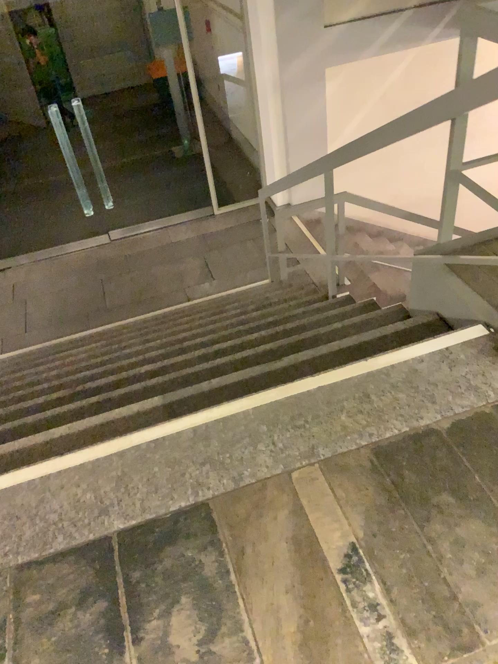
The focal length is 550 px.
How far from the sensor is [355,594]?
1305mm

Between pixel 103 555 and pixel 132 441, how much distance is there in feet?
1.23

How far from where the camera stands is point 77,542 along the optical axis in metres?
1.49

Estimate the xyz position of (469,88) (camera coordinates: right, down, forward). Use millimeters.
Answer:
(651, -696, 1619)

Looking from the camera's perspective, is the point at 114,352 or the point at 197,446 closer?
the point at 197,446

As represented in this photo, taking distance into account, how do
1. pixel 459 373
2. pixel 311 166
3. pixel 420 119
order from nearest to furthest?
pixel 459 373 < pixel 420 119 < pixel 311 166

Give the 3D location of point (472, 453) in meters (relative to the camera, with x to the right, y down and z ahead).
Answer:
(0.63, 0.36, 1.55)

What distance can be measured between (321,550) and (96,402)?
123cm

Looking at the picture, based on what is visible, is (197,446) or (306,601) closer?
(306,601)

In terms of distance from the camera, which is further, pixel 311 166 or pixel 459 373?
pixel 311 166

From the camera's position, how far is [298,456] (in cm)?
162

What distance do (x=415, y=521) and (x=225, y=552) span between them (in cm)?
49

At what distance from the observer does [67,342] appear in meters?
4.06

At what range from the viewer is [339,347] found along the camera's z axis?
219 centimetres

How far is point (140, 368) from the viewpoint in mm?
2666

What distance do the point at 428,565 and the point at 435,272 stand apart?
125 cm

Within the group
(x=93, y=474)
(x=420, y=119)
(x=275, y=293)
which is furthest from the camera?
(x=275, y=293)

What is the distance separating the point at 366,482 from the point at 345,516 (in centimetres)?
12

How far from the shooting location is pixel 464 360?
1.84 metres

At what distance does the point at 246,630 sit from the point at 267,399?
70 centimetres

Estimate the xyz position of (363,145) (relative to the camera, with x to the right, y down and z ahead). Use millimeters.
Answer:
(481, -749, 2297)

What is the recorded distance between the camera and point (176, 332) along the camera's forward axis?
341 cm

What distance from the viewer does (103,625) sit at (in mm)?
1323
